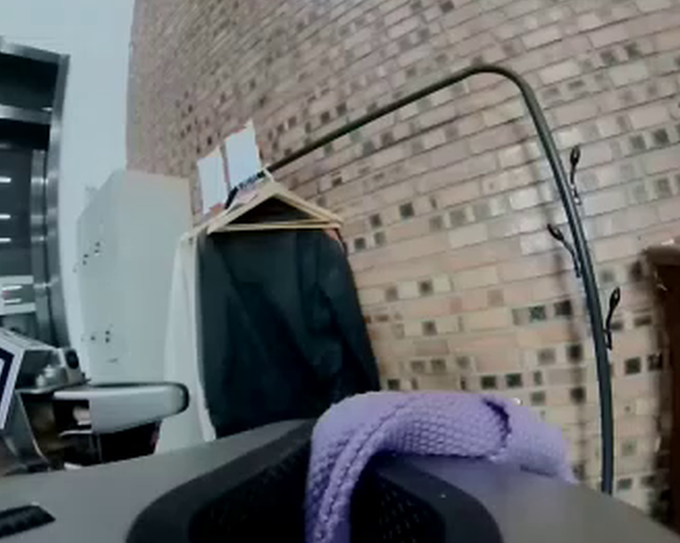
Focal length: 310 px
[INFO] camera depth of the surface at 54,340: 1553 millimeters
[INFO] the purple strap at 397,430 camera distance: 87 millimeters
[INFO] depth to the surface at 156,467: 71 millimeters
